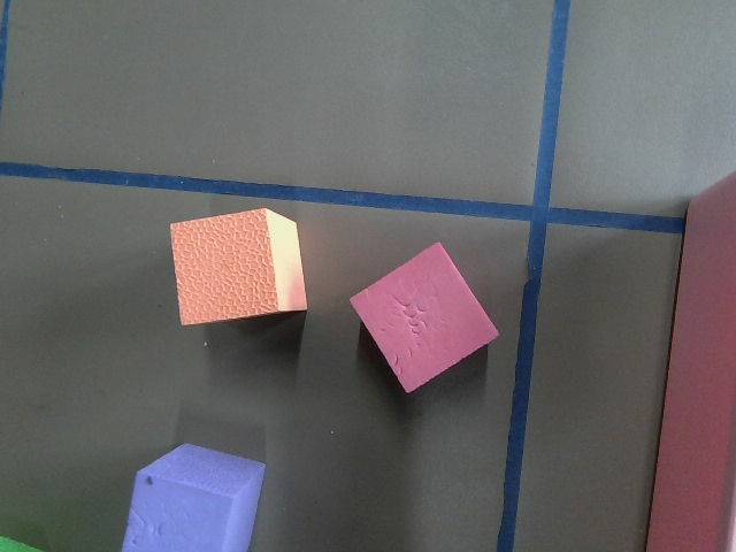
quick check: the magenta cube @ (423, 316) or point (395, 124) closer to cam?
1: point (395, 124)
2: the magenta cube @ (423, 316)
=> 2
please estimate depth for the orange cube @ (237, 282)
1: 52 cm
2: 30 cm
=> 2
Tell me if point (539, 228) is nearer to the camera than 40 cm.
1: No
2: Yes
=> 2
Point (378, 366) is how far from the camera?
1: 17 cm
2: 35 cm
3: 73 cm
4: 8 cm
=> 2
